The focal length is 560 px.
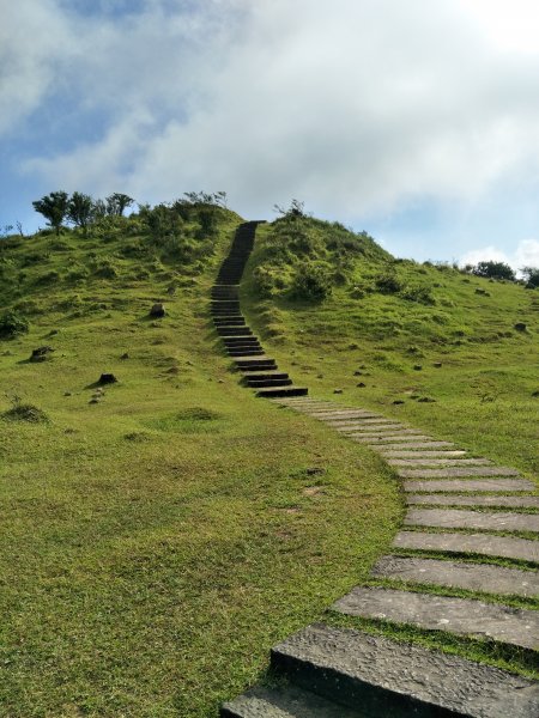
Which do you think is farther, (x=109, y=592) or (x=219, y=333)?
(x=219, y=333)

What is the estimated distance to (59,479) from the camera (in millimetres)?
5988

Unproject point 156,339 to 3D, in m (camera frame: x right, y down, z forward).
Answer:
(-3.44, -0.60, 17.05)

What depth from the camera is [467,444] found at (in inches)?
282

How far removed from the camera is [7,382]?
1280 centimetres

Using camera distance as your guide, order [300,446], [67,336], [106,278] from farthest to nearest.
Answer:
[106,278]
[67,336]
[300,446]

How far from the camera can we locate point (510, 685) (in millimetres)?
2424

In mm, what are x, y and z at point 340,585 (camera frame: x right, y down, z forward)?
(440, 1403, 3463)

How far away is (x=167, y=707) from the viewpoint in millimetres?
2547

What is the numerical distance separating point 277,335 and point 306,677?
15854 mm

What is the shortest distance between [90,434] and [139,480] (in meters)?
2.25

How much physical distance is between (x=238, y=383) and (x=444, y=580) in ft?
32.6

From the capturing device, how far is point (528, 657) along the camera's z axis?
2611 mm

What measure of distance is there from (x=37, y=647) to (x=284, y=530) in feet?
6.31

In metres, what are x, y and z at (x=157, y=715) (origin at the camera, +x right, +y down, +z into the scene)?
(-0.50, 1.60, 2.51)

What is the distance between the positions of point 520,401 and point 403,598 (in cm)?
803

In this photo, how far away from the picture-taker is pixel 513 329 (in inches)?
782

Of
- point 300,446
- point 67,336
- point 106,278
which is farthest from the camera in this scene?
point 106,278

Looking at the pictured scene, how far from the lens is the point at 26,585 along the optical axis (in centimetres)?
374

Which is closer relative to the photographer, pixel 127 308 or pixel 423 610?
pixel 423 610

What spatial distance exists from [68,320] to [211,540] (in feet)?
56.0

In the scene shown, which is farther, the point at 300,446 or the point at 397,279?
the point at 397,279

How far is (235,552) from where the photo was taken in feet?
13.3
